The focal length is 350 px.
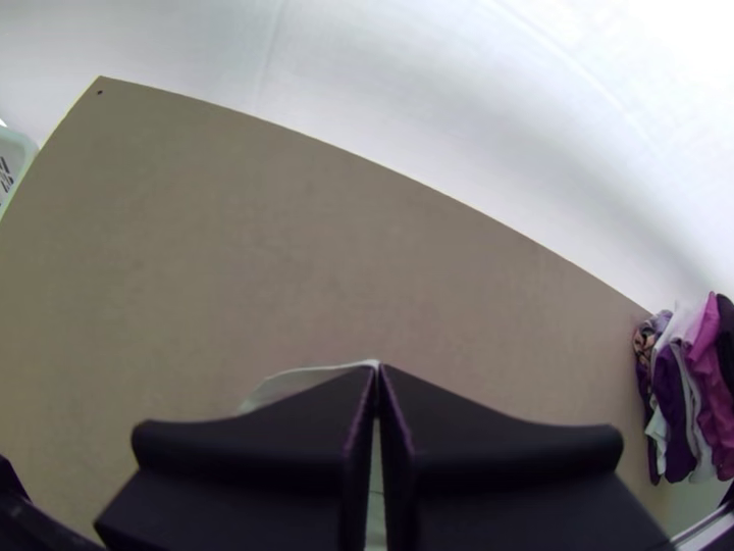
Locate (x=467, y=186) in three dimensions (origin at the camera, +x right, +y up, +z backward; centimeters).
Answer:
(14.5, 13.0, -48.5)

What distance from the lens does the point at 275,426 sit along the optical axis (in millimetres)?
53

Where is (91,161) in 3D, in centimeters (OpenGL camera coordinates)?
(-27.4, 11.4, -25.6)

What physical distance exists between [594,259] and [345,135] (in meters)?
0.51

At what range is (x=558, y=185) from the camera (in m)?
0.45

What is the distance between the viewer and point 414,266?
35.5cm

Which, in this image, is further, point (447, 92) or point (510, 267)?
point (510, 267)

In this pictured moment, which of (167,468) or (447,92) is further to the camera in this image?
(447,92)

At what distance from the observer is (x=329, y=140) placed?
0.45 m

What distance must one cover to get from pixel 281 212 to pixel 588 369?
451mm

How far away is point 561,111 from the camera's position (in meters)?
0.34

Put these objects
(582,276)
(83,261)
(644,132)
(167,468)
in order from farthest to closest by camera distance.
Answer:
(582,276) > (644,132) > (83,261) > (167,468)

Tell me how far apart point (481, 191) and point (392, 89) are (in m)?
0.21

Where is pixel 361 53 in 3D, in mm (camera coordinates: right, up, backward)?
(-7, 242, -329)

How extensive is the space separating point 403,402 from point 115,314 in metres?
0.27

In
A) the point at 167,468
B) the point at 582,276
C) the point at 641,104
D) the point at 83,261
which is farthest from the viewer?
the point at 582,276

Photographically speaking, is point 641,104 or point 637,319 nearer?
point 641,104

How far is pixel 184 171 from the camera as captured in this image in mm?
293

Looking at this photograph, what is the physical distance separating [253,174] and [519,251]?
13.08 inches

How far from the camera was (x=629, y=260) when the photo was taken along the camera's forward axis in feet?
1.81

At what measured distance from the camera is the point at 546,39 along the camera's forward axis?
0.849 ft

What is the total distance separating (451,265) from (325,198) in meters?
0.15

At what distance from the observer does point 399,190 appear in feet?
1.25
